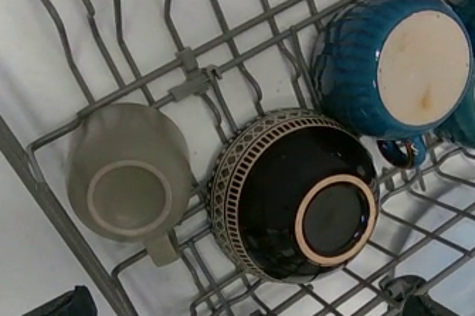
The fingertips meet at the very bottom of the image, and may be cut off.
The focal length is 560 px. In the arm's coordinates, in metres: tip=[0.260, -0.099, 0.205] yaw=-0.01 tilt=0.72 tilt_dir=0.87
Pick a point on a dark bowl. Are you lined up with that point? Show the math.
Dark bowl: pixel (294, 204)
Going straight down, the gripper lands at: (117, 187)
Gap right in the picture ≈ 0.092 m
Gap up in the picture ≈ -0.018 m
Picture right, in the arm's axes = (cos(yaw), sin(yaw)) = (cos(-0.01), sin(-0.01)) = (1.000, -0.010)
Picture up, in the arm's axes = (-sin(yaw), cos(yaw)) = (0.010, 1.000)
Move = gap right · picture right + gap up · picture up = 0.092 · (1.000, -0.010) + (-0.018) · (0.010, 1.000) = (0.092, -0.019) m
Goal = tip + move = (0.260, -0.099) + (0.092, -0.019) = (0.352, -0.118) m
Length of the move = √(0.092² + (-0.019)²) = 0.094 m
Lined up (within 0.02 m)? 0.094 ≥ 0.02, so no
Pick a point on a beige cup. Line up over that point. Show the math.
Beige cup: pixel (131, 173)
Going straight down, the gripper lands at: (117, 187)
Gap right in the picture ≈ 0.007 m
Gap up in the picture ≈ 0.006 m
Picture right, in the arm's axes = (cos(yaw), sin(yaw)) = (cos(-0.01), sin(-0.01)) = (1.000, -0.010)
Picture up, in the arm's axes = (-sin(yaw), cos(yaw)) = (0.010, 1.000)
Move = gap right · picture right + gap up · picture up = 0.007 · (1.000, -0.010) + 0.006 · (0.010, 1.000) = (0.007, 0.006) m
Goal = tip + move = (0.260, -0.099) + (0.007, 0.006) = (0.267, -0.093) m
Length of the move = √(0.007² + 0.006²) = 0.009 m
Lined up already (within 0.02 m)? 0.009 < 0.02, so yes
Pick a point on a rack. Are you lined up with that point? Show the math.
Rack: pixel (177, 3)
Going straight down, the gripper lands at: (117, 187)
Gap right in the picture ≈ 0.054 m
Gap up in the picture ≈ 0.086 m
Picture right, in the arm's axes = (cos(yaw), sin(yaw)) = (cos(-0.01), sin(-0.01)) = (1.000, -0.010)
Picture up, in the arm's axes = (-sin(yaw), cos(yaw)) = (0.010, 1.000)
Move = gap right · picture right + gap up · picture up = 0.054 · (1.000, -0.010) + 0.086 · (0.010, 1.000) = (0.055, 0.085) m
Goal = tip + move = (0.260, -0.099) + (0.055, 0.085) = (0.315, -0.014) m
Length of the move = √(0.055² + 0.085²) = 0.101 m
Lined up (within 0.02 m)? 0.101 ≥ 0.02, so no
